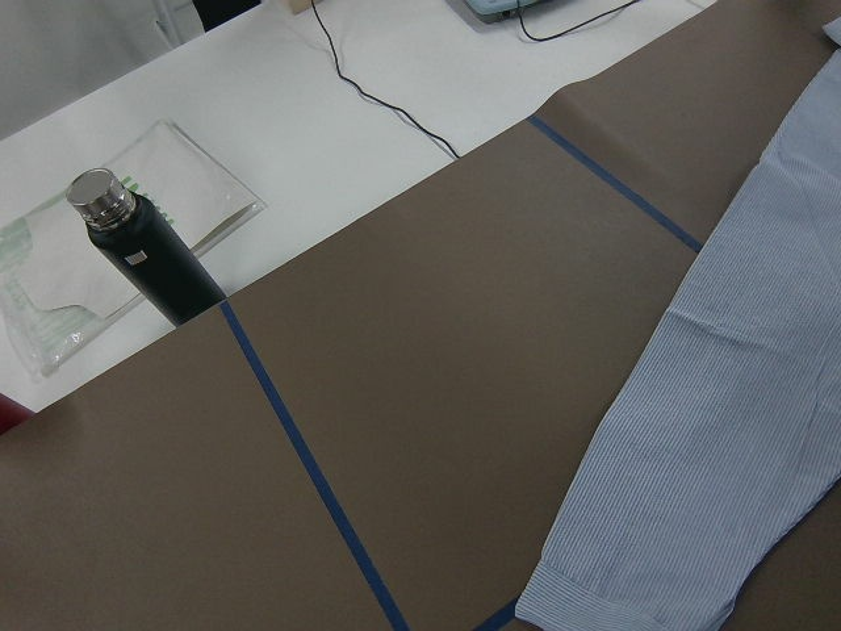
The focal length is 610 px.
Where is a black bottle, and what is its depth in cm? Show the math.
Pixel: (126, 226)
Endpoints: (118, 269), (166, 223)
Size in the image = sqrt((166 - 118)^2 + (269 - 223)^2) = 66 px
Actual size ≈ 6.7 cm
Depth = focal length * actual size / size in the image = 610 * 6.7 / 66 = 61.9 cm
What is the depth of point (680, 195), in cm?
60.4
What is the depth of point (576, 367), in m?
0.528
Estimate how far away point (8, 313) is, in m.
0.814
